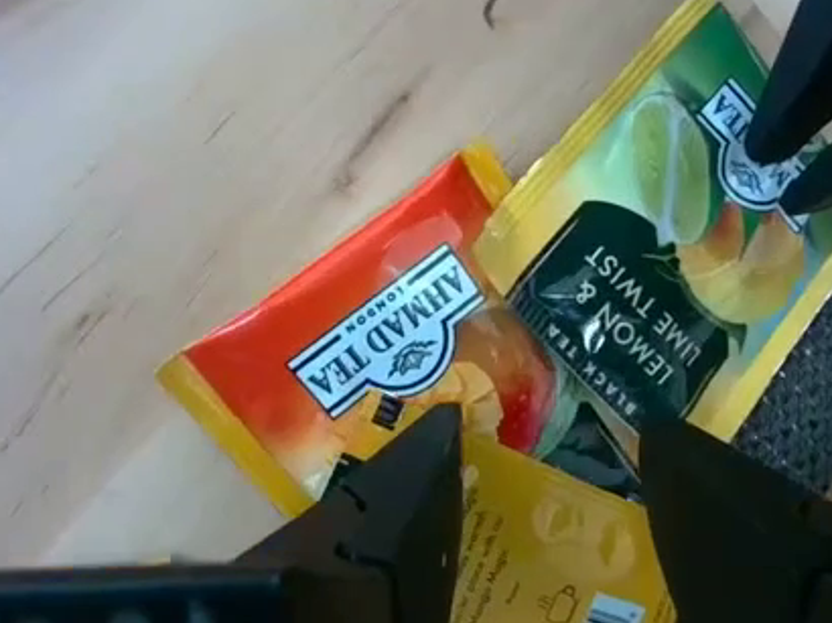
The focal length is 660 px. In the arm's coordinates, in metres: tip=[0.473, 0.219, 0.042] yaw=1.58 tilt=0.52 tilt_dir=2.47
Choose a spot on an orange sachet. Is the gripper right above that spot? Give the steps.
Orange sachet: pixel (362, 356)
Where the gripper would land: (548, 431)
Gap right in the picture ≈ -0.032 m
Gap up in the picture ≈ 0.013 m
Picture right, in the arm's axes = (cos(yaw), sin(yaw)) = (cos(1.58), sin(1.58)) = (-0.009, 1.000)
Picture up, in the arm's axes = (-sin(yaw), cos(yaw)) = (-1.000, -0.009)
Move = gap right × picture right + gap up × picture up = -0.032 × (-0.009, 1.000) + 0.013 × (-1.000, -0.009) = (-0.013, -0.032) m
Goal = tip + move = (0.473, 0.219) + (-0.013, -0.032) = (0.460, 0.187) m
Length of the move = √((-0.013)² + (-0.032)²) = 0.035 m
Lined up (within 0.02 m)? 0.035 ≥ 0.02, so no
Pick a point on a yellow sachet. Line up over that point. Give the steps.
Yellow sachet: pixel (544, 557)
Where the gripper would land: (548, 431)
Gap right in the picture ≈ -0.001 m
Gap up in the picture ≈ -0.022 m
Picture right, in the arm's axes = (cos(yaw), sin(yaw)) = (cos(1.58), sin(1.58)) = (-0.009, 1.000)
Picture up, in the arm's axes = (-sin(yaw), cos(yaw)) = (-1.000, -0.009)
Move = gap right × picture right + gap up × picture up = -0.001 × (-0.009, 1.000) + (-0.022) × (-1.000, -0.009) = (0.022, -0.001) m
Goal = tip + move = (0.473, 0.219) + (0.022, -0.001) = (0.495, 0.218) m
Length of the move = √(0.022² + (-0.001)²) = 0.022 m
Lined up to begin with (within 0.02 m)? 0.022 ≥ 0.02, so no
